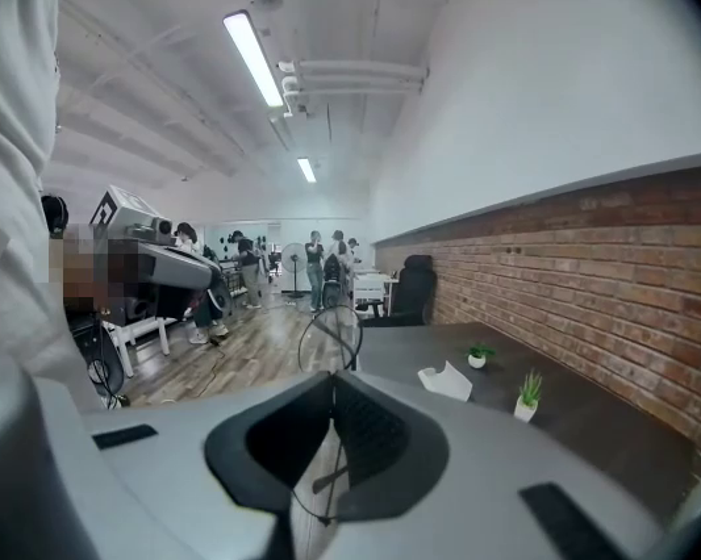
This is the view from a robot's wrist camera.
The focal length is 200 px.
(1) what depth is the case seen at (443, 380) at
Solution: Maybe 59 cm.
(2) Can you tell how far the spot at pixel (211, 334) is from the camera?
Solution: Roughly 233 cm.
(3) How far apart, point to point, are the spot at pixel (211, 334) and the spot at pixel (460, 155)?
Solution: Approximately 335 cm.
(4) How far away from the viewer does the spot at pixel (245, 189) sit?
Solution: It's 459 cm away.
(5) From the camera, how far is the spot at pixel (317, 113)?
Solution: Its depth is about 204 cm.
